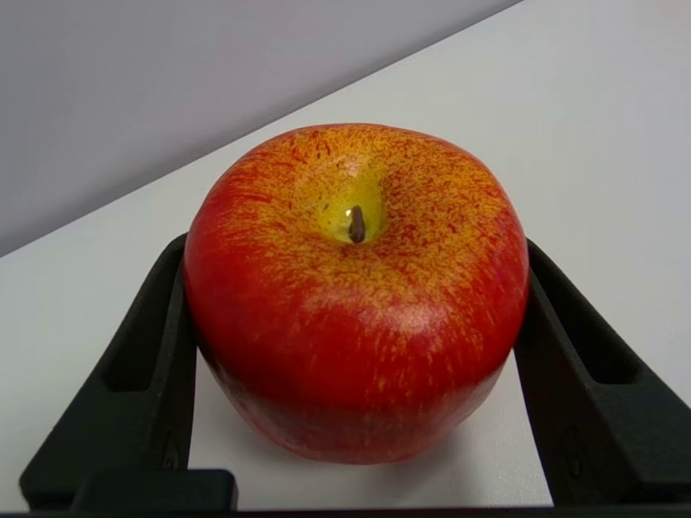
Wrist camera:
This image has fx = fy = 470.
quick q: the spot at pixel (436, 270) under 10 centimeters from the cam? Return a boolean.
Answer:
true
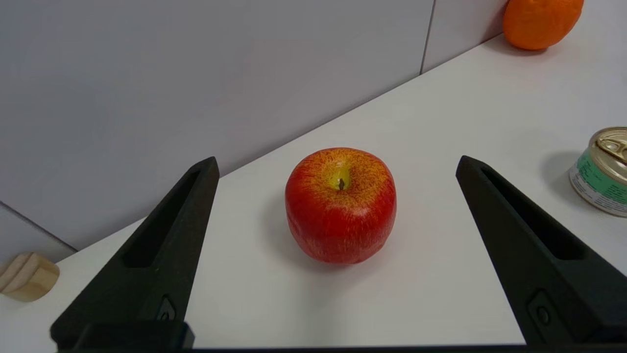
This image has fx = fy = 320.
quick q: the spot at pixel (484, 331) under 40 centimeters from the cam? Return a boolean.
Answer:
true
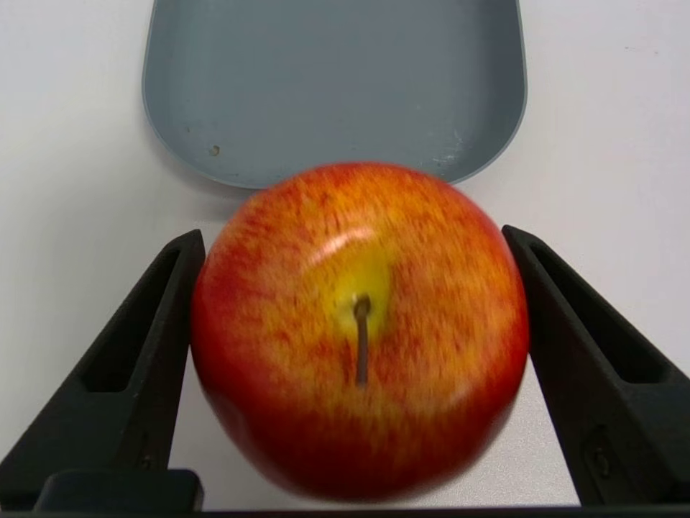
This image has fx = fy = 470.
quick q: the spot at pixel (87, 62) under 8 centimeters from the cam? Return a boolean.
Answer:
false
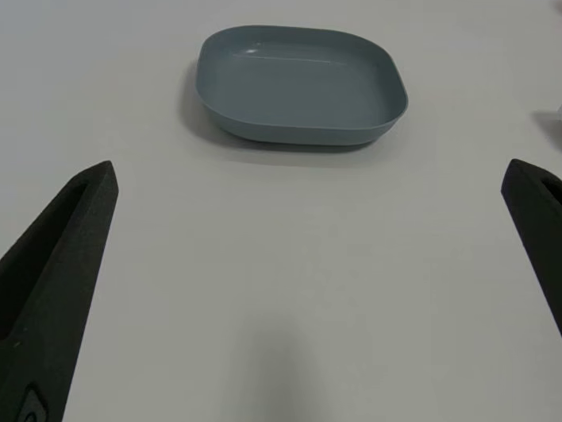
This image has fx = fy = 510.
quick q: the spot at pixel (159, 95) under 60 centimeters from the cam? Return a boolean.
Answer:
true
